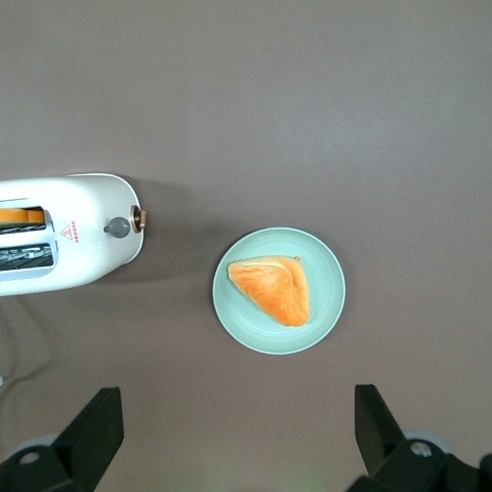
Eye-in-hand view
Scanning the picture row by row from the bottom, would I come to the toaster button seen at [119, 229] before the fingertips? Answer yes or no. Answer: No
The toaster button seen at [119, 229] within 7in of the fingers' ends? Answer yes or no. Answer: No
